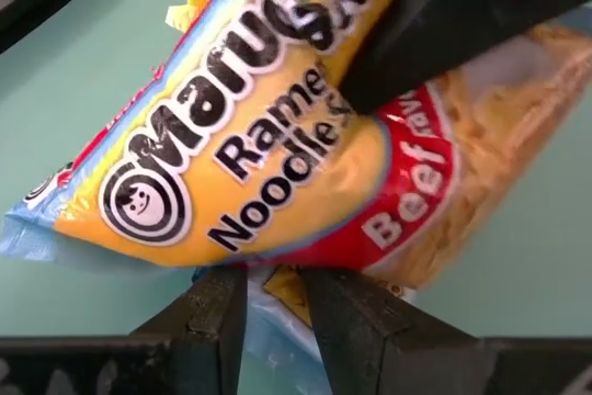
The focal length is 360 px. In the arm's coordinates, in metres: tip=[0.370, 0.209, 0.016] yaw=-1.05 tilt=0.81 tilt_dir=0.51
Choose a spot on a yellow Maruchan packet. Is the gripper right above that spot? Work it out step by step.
Yellow Maruchan packet: pixel (253, 154)
Going straight down, the gripper lands at: (278, 263)
Error right in the image ≈ -0.010 m
Error up in the image ≈ 0.011 m
Image right, in the arm's axes = (cos(yaw), sin(yaw)) = (cos(-1.05), sin(-1.05)) = (0.498, -0.867)
Image up, in the arm's axes = (-sin(yaw), cos(yaw)) = (0.867, 0.498)
Move = error right * image right + error up * image up = -0.010 * (0.498, -0.867) + 0.011 * (0.867, 0.498) = (0.005, 0.014) m
New position = tip + move = (0.370, 0.209) + (0.005, 0.014) = (0.375, 0.223) m
Length of the move = sqrt(0.005^2 + 0.014^2) = 0.015 m
Lined up (within 0.02 m)? 0.015 < 0.02, so yes
